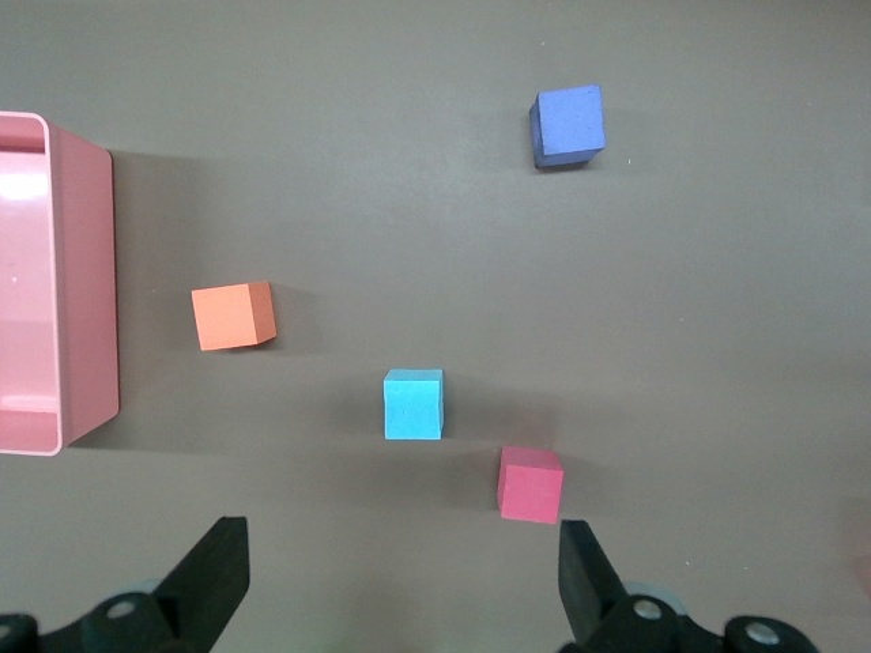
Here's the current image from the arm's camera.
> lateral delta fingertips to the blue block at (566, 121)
Right 13.0 cm
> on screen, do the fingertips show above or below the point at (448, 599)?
Above
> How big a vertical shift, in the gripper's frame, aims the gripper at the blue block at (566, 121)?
Up 23.1 cm
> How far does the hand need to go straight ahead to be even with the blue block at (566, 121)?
~35.3 cm
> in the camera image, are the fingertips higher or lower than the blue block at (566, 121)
Lower
